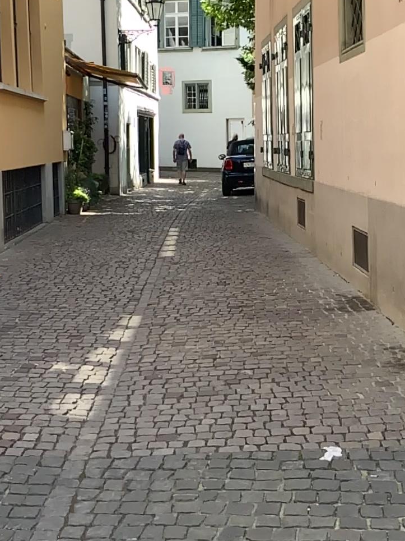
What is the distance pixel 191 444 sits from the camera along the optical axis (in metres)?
4.34

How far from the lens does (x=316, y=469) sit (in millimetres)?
3963

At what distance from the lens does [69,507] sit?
3.67 m

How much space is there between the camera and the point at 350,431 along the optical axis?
4.42 m

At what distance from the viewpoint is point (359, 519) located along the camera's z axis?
11.3 ft

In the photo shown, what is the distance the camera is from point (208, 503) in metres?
3.67
